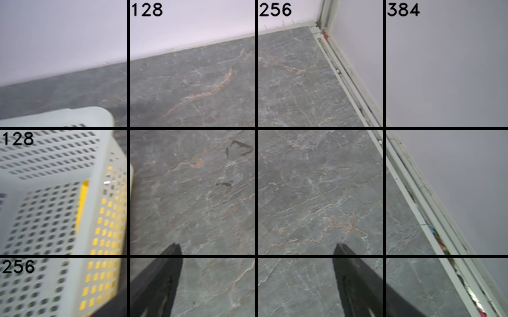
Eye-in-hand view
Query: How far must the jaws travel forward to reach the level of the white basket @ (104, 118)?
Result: 165 millimeters
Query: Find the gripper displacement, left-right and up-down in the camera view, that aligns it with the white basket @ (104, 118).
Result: Left: 195 millimeters / up: 20 millimeters
